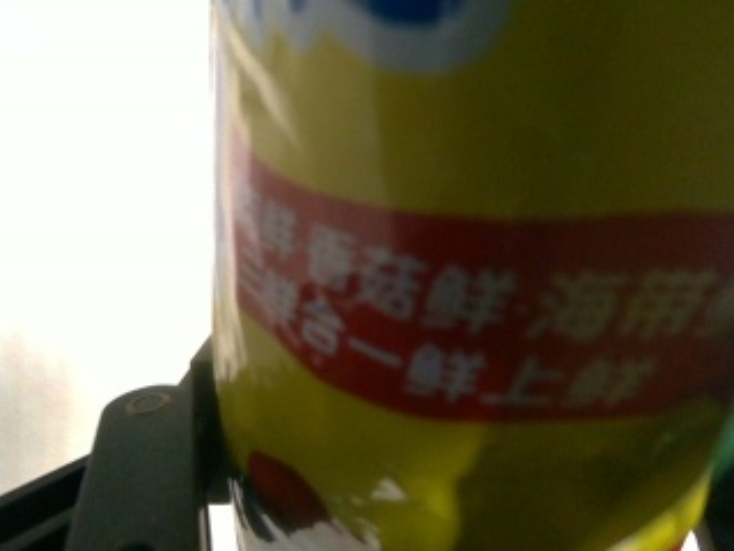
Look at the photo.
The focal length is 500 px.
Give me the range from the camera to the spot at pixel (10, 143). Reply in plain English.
The camera sees the spot at pixel (10, 143) at a depth of 15.1 cm.
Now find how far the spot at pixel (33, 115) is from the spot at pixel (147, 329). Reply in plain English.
The estimated distance from the spot at pixel (33, 115) to the spot at pixel (147, 329) is 8.3 cm.
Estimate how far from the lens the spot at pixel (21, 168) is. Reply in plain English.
The z-distance from the camera to the spot at pixel (21, 168) is 15.4 cm.
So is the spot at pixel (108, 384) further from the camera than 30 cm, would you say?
no
